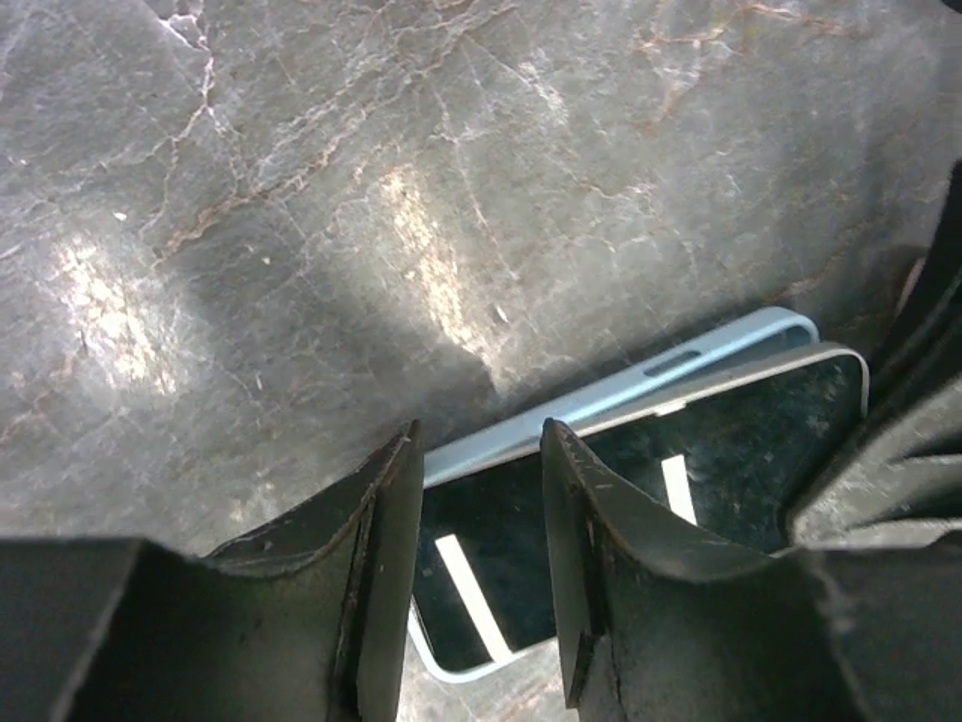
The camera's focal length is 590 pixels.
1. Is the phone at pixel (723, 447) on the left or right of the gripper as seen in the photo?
With respect to the fingers, the phone at pixel (723, 447) is located on the right.
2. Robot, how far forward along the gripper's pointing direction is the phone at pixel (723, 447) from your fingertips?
In the gripper's forward direction, the gap from the tips to the phone at pixel (723, 447) measures 1.0 cm.
